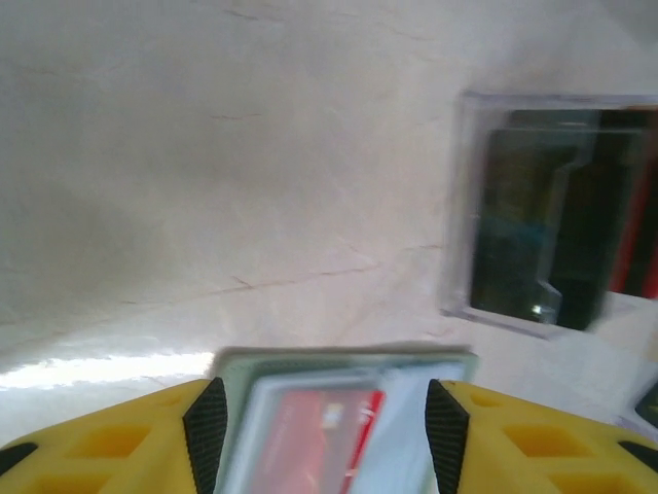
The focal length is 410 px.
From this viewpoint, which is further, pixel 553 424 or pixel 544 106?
pixel 544 106

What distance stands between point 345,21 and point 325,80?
2.0 cm

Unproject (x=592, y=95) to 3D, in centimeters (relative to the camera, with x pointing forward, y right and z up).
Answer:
(23.8, 16.1, 9.1)

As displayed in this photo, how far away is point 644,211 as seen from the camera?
0.592 ft

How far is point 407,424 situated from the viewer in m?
0.198

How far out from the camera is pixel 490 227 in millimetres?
185

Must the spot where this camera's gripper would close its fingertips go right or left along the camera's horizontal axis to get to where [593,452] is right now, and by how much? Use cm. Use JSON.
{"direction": "right", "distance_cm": 4.0}

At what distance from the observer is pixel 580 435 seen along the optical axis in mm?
65

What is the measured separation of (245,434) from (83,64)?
121mm

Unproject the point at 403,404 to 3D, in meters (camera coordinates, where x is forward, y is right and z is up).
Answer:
(0.189, 0.038, -0.074)

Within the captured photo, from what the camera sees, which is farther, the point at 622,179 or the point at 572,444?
the point at 622,179

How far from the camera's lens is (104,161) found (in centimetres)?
9.9

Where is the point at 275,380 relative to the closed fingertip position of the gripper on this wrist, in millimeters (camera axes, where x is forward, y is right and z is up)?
(48, -18, -11)

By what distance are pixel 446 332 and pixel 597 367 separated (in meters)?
0.287

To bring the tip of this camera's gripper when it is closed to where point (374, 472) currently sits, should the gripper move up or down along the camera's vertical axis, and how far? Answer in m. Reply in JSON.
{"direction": "down", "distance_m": 0.074}

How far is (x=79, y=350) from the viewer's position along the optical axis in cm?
10.8

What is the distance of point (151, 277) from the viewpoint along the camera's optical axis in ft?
0.374

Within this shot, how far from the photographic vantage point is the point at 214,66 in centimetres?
10.8

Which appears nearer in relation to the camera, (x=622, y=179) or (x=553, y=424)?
(x=553, y=424)

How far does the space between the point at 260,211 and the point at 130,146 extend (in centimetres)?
4.2

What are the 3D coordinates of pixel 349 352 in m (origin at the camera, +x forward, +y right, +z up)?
(0.172, 0.011, -0.044)

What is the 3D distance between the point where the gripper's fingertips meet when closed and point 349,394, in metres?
0.076

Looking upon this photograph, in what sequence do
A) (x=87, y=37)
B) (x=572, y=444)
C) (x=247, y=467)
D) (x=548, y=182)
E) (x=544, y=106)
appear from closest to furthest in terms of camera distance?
(x=572, y=444) → (x=87, y=37) → (x=247, y=467) → (x=548, y=182) → (x=544, y=106)

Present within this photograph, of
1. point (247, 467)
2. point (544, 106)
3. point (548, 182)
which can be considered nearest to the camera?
point (247, 467)

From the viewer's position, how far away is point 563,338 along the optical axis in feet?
1.049

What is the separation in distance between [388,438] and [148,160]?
162 millimetres

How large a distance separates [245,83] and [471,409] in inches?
3.93
